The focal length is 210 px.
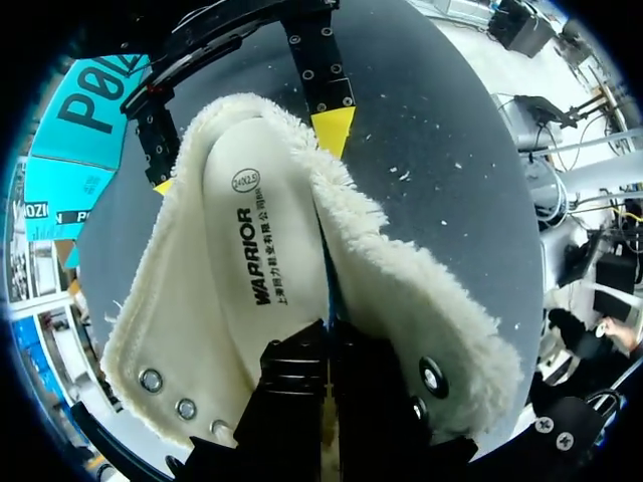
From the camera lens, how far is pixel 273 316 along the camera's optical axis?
10.6 centimetres

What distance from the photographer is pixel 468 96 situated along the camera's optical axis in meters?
0.099

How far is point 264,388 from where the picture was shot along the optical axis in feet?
0.214

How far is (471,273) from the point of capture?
0.356 ft

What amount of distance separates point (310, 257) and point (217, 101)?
0.305 ft

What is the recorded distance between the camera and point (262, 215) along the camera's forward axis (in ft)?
0.328

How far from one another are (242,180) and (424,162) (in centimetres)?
10.2

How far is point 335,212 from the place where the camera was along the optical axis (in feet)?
0.279

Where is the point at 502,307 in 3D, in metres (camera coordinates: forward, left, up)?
(0.106, -0.118, -0.041)

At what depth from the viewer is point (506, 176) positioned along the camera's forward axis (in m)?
0.101

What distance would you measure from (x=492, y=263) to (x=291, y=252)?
0.122 metres

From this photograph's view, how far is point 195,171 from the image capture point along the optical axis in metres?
0.088

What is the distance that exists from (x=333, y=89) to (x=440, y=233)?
9.3 cm

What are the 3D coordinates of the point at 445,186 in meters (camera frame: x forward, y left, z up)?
(0.108, -0.067, 0.037)

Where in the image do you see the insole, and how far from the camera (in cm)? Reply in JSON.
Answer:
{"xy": [256, 261], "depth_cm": 10.4}
